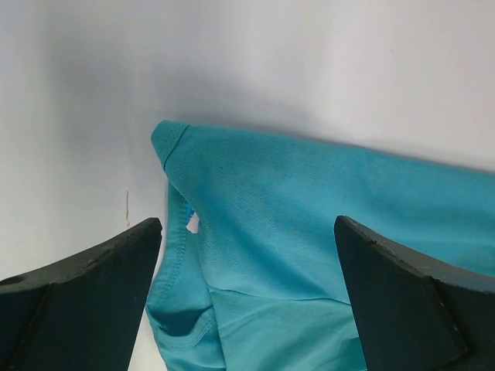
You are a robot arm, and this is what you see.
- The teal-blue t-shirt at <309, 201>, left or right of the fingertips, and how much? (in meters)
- Around 0.041 meters right.
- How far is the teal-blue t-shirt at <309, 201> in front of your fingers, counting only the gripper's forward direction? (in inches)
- 1.5 inches more.
